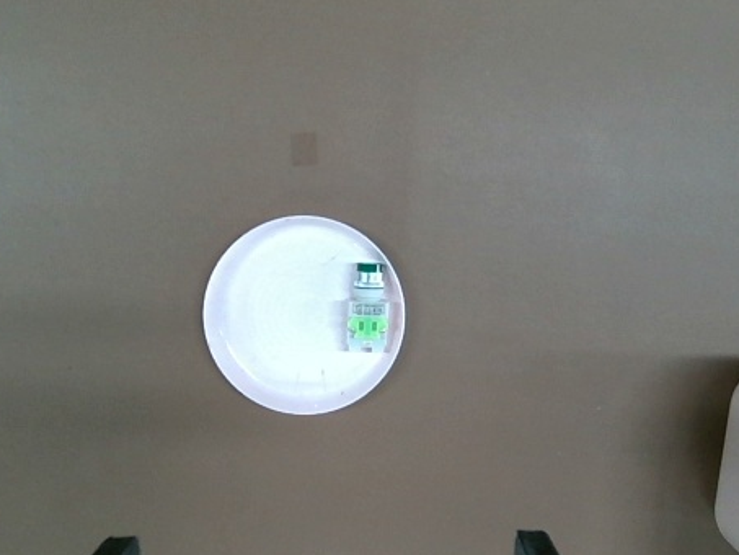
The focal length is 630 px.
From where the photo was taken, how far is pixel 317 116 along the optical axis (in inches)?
22.96

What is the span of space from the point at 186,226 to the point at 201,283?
0.05m

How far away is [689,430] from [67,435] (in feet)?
2.00

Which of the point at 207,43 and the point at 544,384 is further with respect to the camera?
the point at 544,384

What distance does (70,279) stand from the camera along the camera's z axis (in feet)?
1.92

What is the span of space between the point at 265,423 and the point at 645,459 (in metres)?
0.38

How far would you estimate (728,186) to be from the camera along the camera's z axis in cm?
60.5

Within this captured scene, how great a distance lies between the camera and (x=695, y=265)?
24.03 inches

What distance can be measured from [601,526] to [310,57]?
53.7 centimetres

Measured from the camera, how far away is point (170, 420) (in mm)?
600

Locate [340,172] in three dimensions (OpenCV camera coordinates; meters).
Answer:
(-0.027, -0.096, 0.588)

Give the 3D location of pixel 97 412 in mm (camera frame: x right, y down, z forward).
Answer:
(-259, 129, 596)

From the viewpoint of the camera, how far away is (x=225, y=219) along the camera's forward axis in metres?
0.59

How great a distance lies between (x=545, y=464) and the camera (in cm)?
62.0

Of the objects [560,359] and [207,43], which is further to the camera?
[560,359]

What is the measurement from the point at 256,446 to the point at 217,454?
0.04 m

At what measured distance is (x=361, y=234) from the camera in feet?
1.94

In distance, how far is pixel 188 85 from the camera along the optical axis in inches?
22.66

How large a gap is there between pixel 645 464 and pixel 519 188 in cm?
30.5

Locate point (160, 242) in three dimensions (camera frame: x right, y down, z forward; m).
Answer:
(-0.193, -0.032, 0.586)
